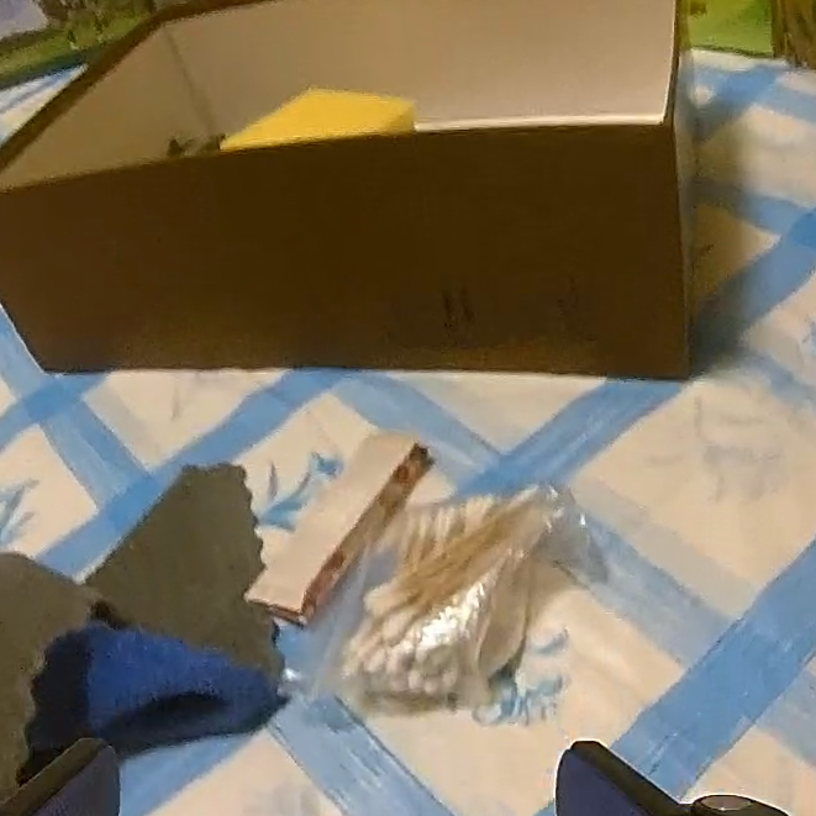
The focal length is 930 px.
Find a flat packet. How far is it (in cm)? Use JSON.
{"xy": [341, 535], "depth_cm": 34.3}
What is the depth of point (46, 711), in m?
0.291
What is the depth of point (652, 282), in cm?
32.5
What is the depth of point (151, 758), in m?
0.314
